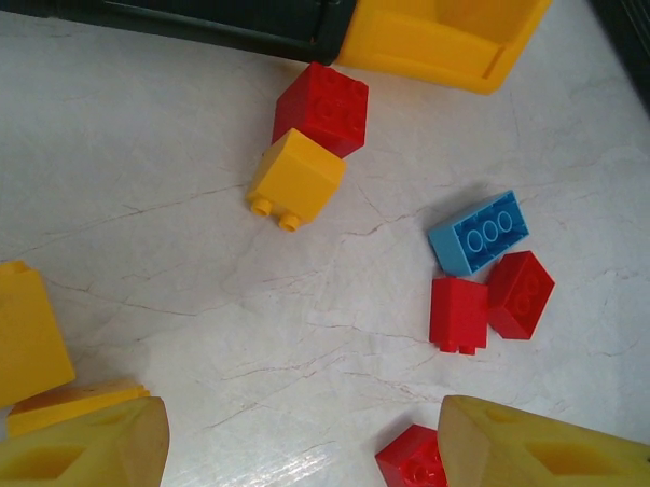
| jaw tips to the yellow lego near x=296, y=178 forward along the gripper's pointing direction | 120 mm |
| jaw tips to the red lego near x=418, y=479 forward along the gripper's pointing direction | 71 mm |
| the red lego near x=418, y=479 alignment move from the gripper axis | right by 59 mm, down by 117 mm |
| gripper centering move for the yellow lego near x=296, y=178 | left by 1 mm, up by 22 mm |
